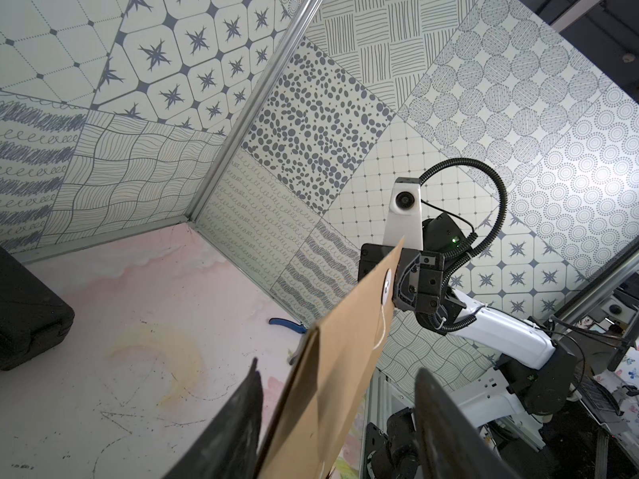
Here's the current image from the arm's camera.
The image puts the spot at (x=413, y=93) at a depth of 26 inches.
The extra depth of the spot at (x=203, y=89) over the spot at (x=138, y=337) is 4 inches.
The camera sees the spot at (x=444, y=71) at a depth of 25 inches.
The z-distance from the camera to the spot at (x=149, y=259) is 26 inches.
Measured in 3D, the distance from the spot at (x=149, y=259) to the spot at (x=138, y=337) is 8 inches.
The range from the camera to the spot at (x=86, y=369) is 17 inches.
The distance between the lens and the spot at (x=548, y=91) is 23 inches.
